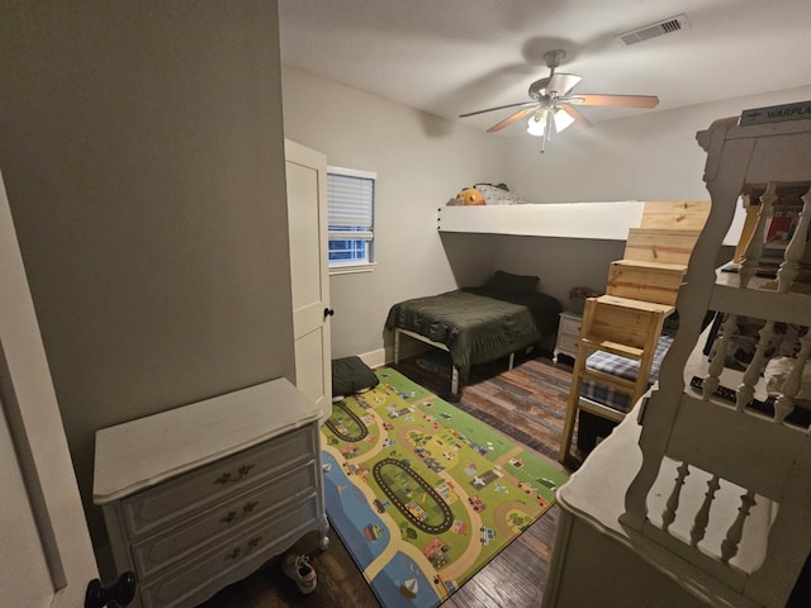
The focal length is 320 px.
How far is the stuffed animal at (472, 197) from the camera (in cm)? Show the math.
Endpoints: (456, 198), (484, 198)
Physical span: about 32.2 cm
Span in the image = 484 - 456 = 28 px
Distance from the camera = focal length * physical span / span in the image = 320 * 32.2 / 28 = 368.0 cm
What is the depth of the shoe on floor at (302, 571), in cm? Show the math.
Endpoints: (286, 555), (315, 589)
Physical span: about 19.2 cm
Span in the image = sqrt((315 - 286)^2 + (589 - 555)^2) = 45 px
Distance from the camera = focal length * physical span / span in the image = 320 * 19.2 / 45 = 136.5 cm
